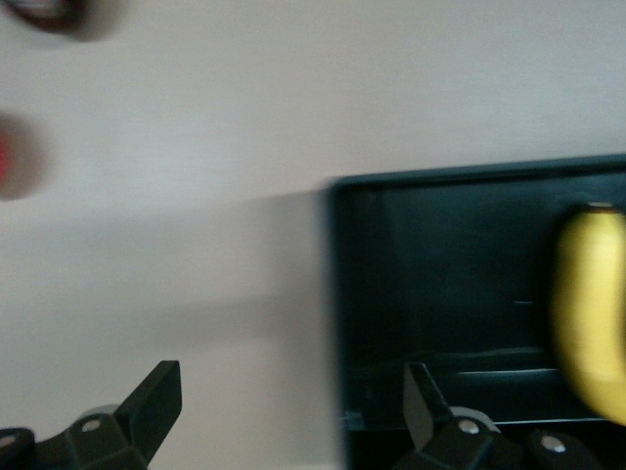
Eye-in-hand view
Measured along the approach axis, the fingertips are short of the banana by 113 mm.
